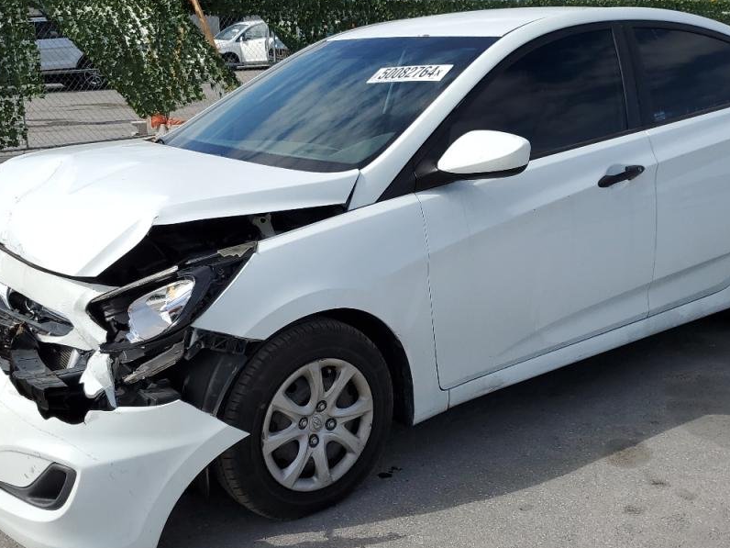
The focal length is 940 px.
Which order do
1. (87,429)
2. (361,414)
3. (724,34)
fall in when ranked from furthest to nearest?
(724,34) → (361,414) → (87,429)

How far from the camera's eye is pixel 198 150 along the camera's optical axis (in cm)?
401

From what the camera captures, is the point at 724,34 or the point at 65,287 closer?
the point at 65,287

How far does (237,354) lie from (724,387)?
256 cm

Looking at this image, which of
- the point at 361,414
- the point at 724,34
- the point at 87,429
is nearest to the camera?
the point at 87,429

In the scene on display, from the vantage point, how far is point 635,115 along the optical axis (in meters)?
4.14

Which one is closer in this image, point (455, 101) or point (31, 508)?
point (31, 508)

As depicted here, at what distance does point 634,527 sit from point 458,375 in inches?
32.4

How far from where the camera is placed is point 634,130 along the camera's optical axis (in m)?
4.10

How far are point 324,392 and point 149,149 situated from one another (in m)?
1.53

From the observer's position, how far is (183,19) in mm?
14706

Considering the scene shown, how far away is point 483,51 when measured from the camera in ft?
12.4

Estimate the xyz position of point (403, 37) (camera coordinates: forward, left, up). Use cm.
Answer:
(421, -17, 106)

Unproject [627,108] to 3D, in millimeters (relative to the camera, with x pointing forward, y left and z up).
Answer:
(4128, -1161, 729)

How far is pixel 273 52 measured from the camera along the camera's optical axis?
17.3 meters

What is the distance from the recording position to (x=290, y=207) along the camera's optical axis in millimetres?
3186

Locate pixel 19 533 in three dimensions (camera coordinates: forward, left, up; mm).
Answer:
(2903, 1065, -800)

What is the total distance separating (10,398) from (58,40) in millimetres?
12096

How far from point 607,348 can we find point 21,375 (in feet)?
7.92

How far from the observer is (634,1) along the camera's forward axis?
2648cm

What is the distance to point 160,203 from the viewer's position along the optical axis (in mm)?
3048

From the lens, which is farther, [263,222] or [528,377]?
[528,377]

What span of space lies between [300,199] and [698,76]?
234cm
